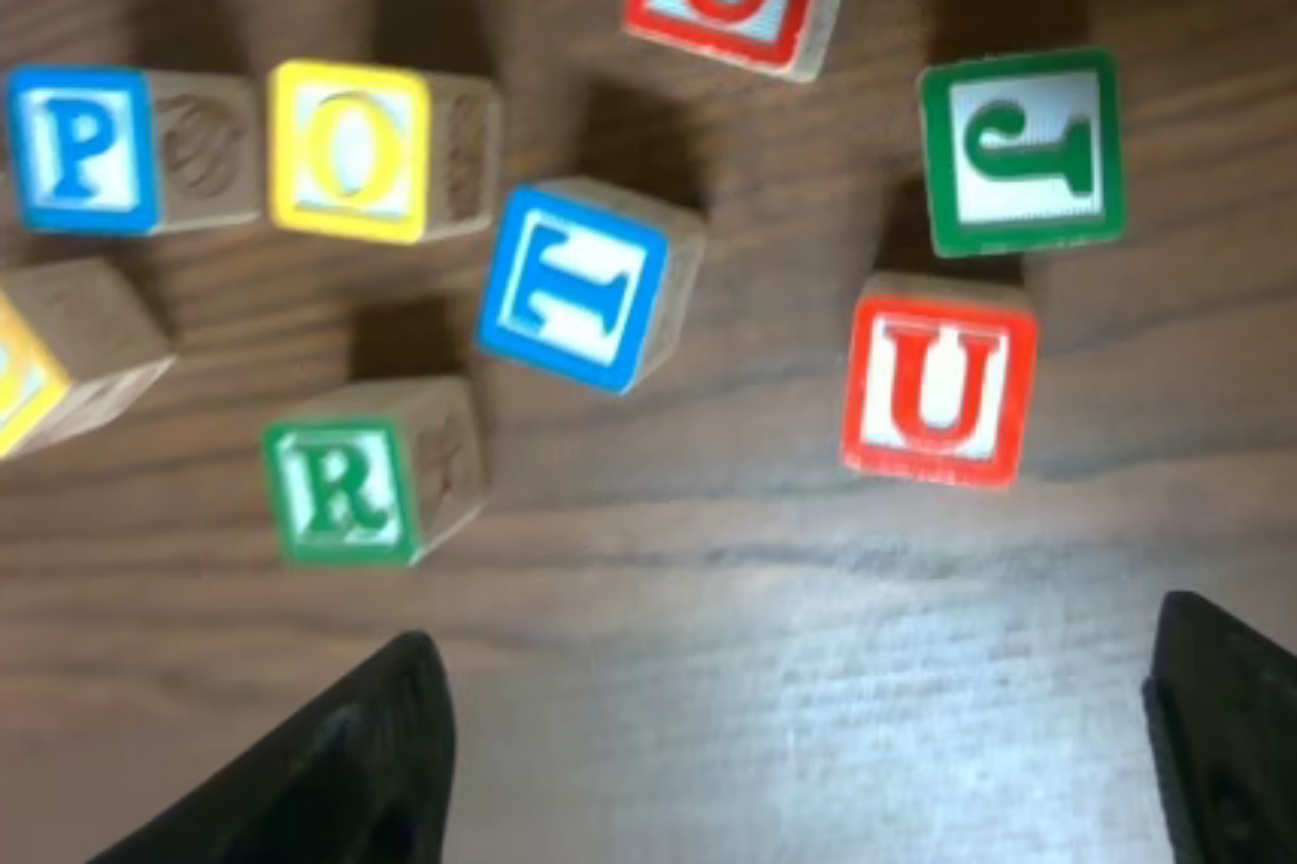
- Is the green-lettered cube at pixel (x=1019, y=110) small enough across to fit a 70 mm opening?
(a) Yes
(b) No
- a
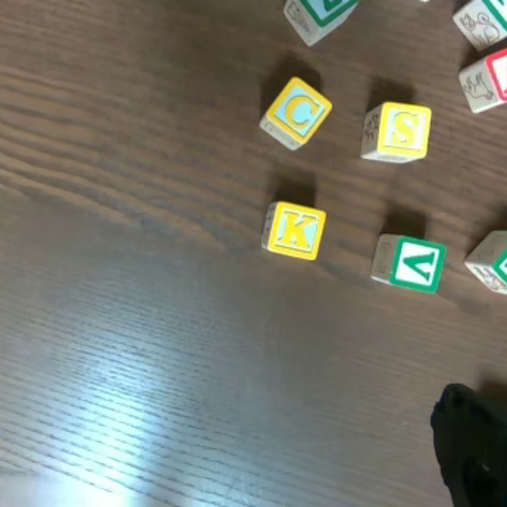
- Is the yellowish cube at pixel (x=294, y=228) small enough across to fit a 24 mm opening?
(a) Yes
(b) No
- b
